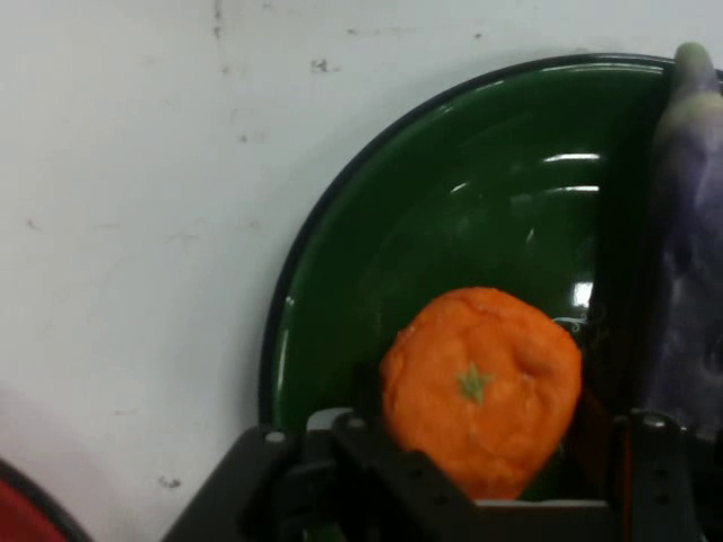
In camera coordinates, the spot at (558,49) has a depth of 271 mm.
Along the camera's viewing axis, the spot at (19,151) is 265 mm out.
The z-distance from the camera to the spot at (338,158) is 263 mm.
